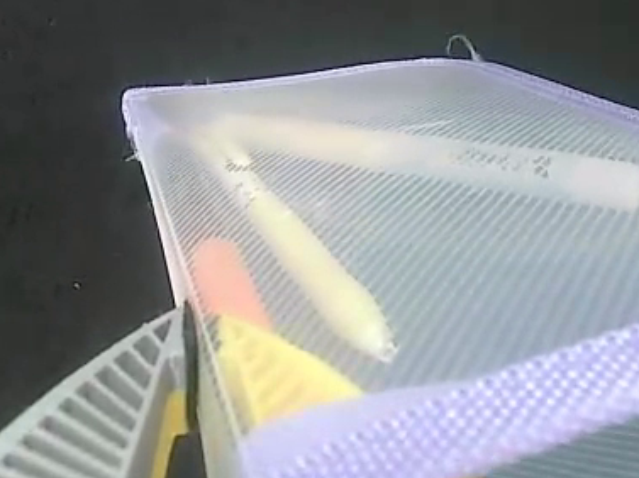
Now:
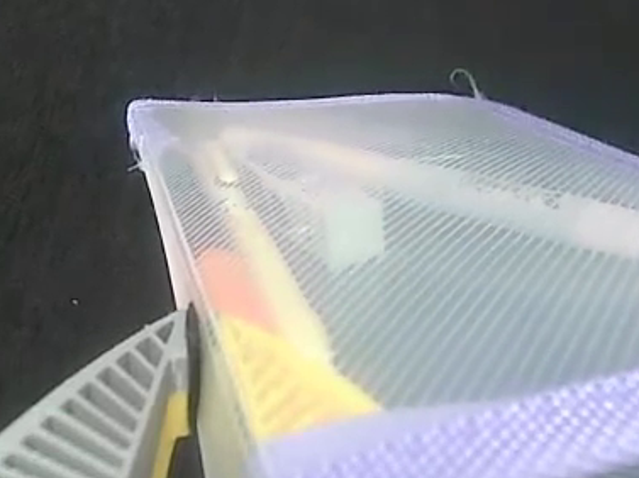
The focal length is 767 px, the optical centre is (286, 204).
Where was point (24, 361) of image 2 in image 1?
[29, 345]
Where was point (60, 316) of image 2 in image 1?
[62, 299]
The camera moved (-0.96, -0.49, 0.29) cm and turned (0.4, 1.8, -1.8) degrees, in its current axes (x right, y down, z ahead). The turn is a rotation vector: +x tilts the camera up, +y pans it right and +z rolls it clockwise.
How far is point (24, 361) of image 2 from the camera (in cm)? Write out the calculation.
Same point in image 1: (29, 345)
Lens distortion: small
Without the rotation = (29, 345) rotated by (-0.4, -1.8, 1.8) degrees = (-3, 344)
Parallax in x = -3 - 24 = -27 px
Pixels from centre = -3 - 286 = -289 px
Depth = (focal length · move right - pixels from centre · move ahead) / parallax = (767 · (-0.96) - (-289) · 0.29) / (-27) = (-736.32 - (-83.81)) / (-27) = -652.51 / (-27) = 24.2 cm
